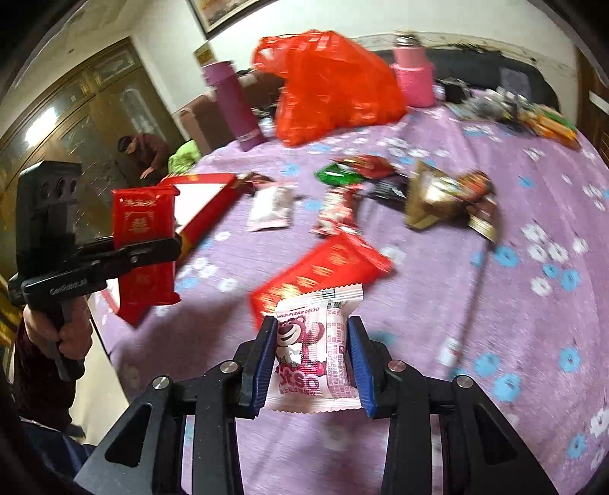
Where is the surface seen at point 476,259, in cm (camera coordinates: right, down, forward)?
(14.2, -0.3, 16.4)

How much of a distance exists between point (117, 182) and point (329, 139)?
122.57 inches

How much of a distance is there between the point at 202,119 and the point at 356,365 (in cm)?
151.1

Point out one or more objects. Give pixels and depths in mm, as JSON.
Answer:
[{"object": "red packet", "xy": [145, 217], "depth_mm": 146}, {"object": "person", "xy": [145, 152], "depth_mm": 1787}, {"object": "pink bear-print packet", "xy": [308, 354], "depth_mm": 106}]

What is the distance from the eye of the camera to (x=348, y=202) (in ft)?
0.758

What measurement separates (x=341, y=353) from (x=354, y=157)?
239 millimetres

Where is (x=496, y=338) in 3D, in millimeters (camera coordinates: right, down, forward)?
(133, 54, 121)

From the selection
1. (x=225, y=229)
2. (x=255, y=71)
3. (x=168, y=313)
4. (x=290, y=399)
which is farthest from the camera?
(x=255, y=71)

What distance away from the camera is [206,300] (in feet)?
0.733

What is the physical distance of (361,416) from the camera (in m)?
0.123

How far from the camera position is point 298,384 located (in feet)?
0.342

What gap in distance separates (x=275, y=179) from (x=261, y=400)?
323mm

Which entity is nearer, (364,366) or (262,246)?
(364,366)

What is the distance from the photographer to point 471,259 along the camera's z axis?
0.166 metres

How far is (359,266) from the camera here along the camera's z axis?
0.613 ft

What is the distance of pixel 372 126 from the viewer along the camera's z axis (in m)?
0.360

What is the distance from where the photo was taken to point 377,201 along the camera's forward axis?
0.243 metres
